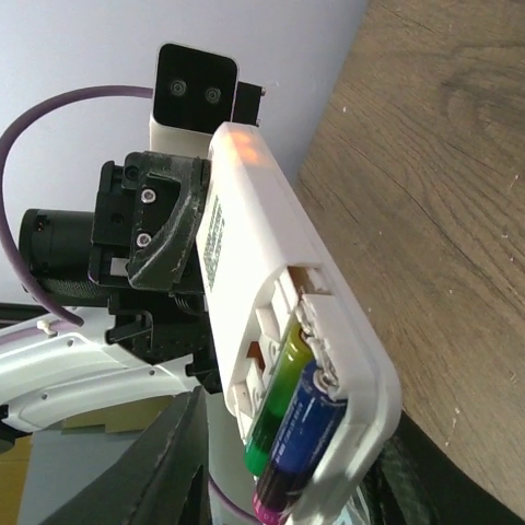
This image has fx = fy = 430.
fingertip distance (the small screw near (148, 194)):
143 mm
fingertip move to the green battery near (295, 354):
left by 1 mm, up by 21 mm and back by 5 mm
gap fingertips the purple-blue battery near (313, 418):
25 mm
